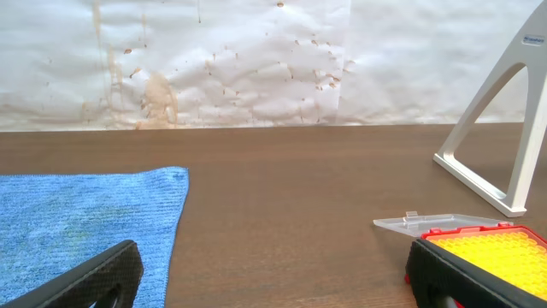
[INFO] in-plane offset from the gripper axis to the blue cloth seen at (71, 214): Left by 26.2 cm, down by 14.9 cm
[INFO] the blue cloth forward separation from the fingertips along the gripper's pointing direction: 19.1 cm
